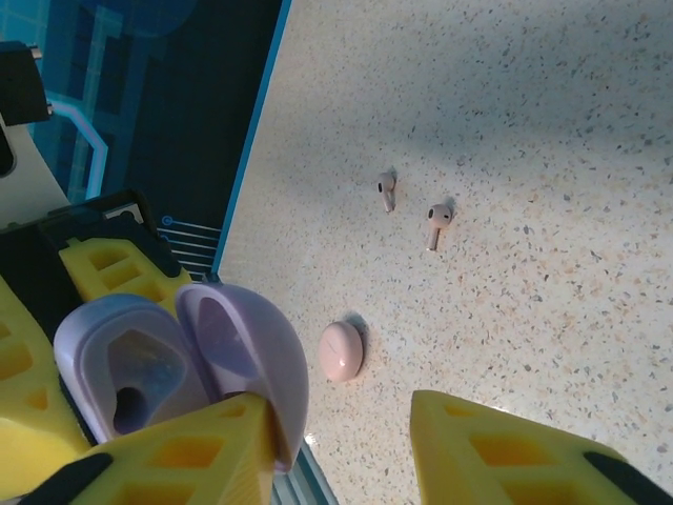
Query: How far away from the viewer does the spot at (524, 38) sit? Report lengths in mm.
Result: ~247 millimetres
Query: Please report the distance between the lens and the shut pink round case at (342, 350). Report lengths in mm.
Result: ~328 millimetres
Query: If you measured straight from the spot at (524, 38) to the shut pink round case at (342, 350) with a ruler, what would you get? Report lengths in mm.
Result: ~248 millimetres
Query: The spot at (389, 238) closer than 170 millimetres to the lens?
Result: No
Query: need distance the spot at (394, 115) to the spot at (422, 83)
Report lengths in mm.
Result: ~35 millimetres
Query: the camera and the spot at (211, 371) more than 200 millimetres apart?
Result: No
Query: What distance separates the spot at (374, 84) from the camera? Report lengths in mm.
Result: ~381 millimetres
